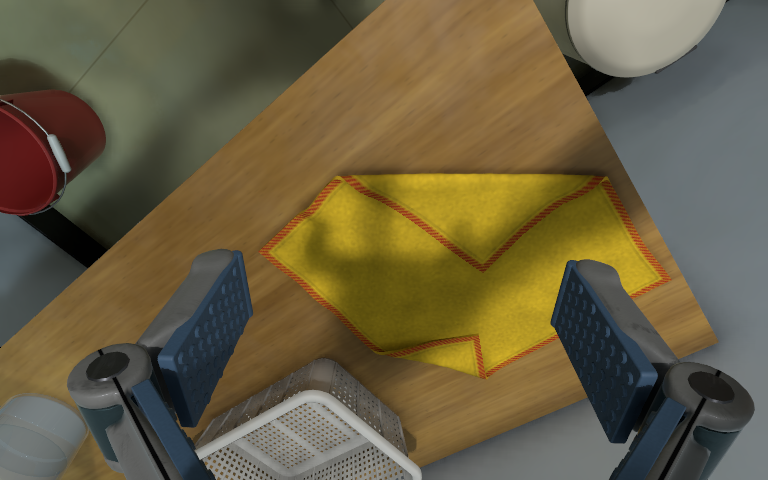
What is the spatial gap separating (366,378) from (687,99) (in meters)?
0.741

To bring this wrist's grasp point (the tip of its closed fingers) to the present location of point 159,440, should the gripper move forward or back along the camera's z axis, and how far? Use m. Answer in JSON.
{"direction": "back", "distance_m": 0.060}

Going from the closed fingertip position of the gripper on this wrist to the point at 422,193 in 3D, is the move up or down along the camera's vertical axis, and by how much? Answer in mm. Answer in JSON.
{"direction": "up", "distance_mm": 53}

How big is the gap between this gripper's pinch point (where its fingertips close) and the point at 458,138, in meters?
0.233

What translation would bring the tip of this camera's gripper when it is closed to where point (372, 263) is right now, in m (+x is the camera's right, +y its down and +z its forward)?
(-0.016, 0.008, 0.268)

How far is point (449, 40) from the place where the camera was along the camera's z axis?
306 mm

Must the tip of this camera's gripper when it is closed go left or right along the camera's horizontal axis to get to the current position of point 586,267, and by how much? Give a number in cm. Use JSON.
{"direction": "right", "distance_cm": 5.2}

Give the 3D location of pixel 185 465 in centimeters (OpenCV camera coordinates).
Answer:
(-3.3, 3.8, 7.2)

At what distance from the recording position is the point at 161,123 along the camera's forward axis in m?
1.191

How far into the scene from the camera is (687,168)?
0.644 metres

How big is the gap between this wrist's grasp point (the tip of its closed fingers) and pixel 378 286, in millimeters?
283

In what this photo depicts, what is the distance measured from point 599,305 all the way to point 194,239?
14.54 inches

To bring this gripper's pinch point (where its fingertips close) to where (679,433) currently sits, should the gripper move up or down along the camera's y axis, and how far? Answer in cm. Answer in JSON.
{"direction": "down", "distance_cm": 2.1}

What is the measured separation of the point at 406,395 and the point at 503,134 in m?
0.313

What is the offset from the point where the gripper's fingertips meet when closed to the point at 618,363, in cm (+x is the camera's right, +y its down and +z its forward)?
(4.8, 1.4, -3.6)

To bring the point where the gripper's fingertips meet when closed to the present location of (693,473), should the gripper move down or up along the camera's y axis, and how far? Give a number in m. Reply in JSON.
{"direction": "down", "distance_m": 0.029}

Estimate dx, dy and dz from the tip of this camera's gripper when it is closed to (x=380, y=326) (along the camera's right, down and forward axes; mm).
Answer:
(-9, 74, 305)

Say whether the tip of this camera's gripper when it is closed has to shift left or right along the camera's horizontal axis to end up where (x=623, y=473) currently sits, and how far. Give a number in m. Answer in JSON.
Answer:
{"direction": "right", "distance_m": 0.034}

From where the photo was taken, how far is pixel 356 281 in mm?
414

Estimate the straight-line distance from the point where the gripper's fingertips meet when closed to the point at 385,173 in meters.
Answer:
0.234
